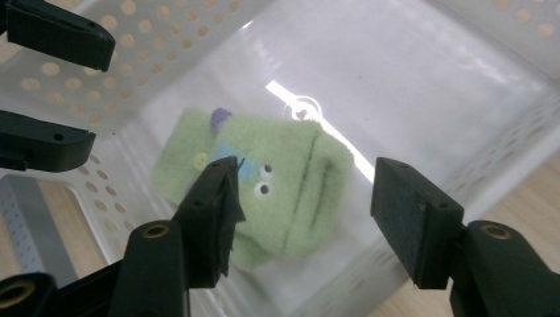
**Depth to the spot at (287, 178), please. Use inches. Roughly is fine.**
6

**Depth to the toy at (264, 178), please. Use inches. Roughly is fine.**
6

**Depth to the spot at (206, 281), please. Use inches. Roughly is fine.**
3

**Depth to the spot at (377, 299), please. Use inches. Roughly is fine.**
3

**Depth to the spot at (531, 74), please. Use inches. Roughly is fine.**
7

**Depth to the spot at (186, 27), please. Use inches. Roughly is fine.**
8

